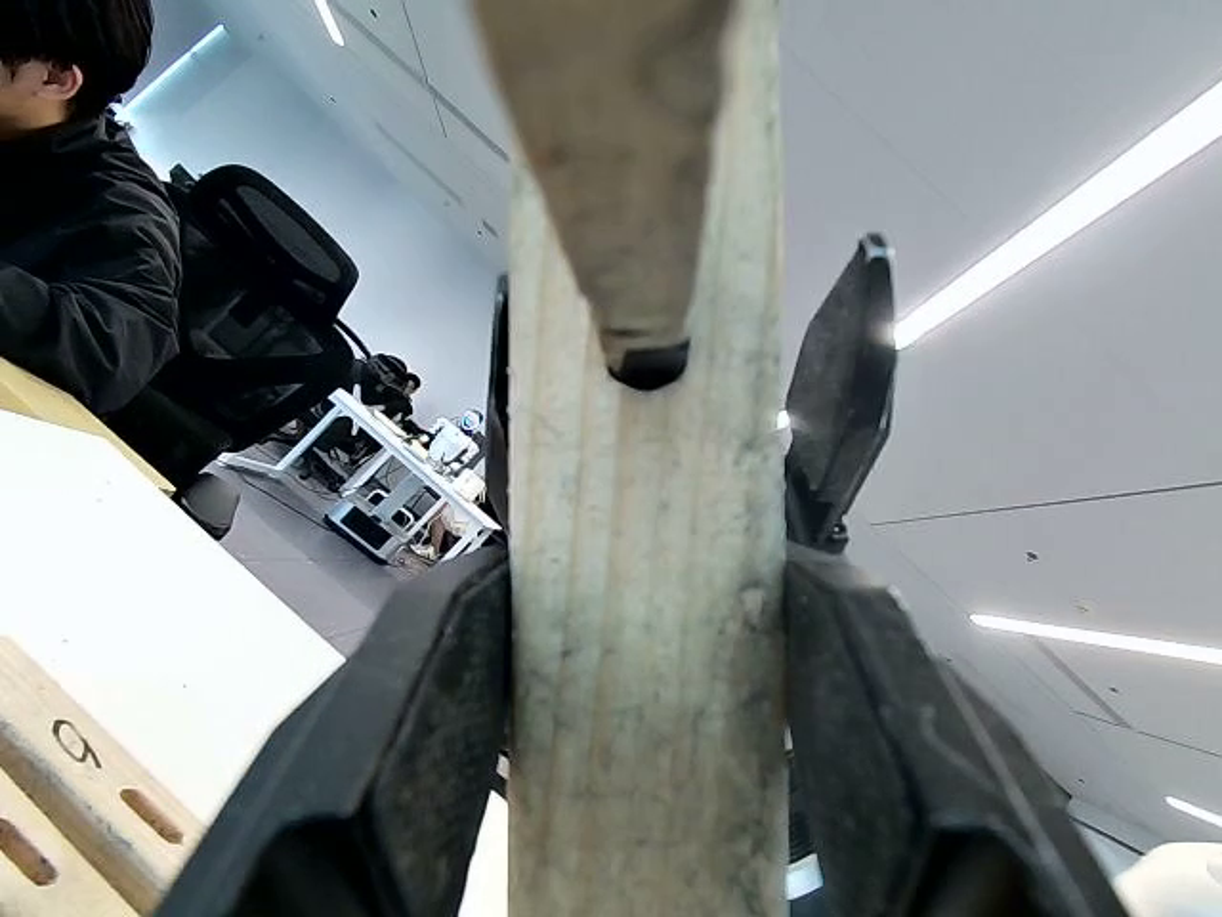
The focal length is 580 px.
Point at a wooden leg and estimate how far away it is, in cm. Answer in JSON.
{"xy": [646, 533], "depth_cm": 7.9}
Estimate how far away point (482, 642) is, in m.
0.07
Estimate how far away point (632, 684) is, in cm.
8.0
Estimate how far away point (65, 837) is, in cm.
19.4
